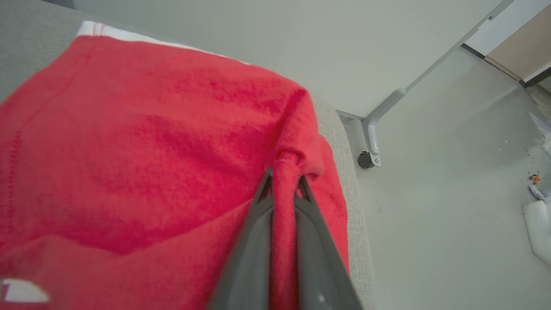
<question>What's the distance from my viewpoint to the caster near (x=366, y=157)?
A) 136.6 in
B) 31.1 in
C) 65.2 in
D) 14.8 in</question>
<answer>B</answer>
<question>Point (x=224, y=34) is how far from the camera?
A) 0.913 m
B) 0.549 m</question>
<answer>B</answer>
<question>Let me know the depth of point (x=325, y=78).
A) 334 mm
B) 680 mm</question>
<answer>B</answer>
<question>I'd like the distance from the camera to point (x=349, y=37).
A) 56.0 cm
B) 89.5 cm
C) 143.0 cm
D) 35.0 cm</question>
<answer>A</answer>
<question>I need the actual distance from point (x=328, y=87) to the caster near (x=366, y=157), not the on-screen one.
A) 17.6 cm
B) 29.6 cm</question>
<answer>B</answer>
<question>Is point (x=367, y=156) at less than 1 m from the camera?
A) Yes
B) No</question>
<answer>A</answer>
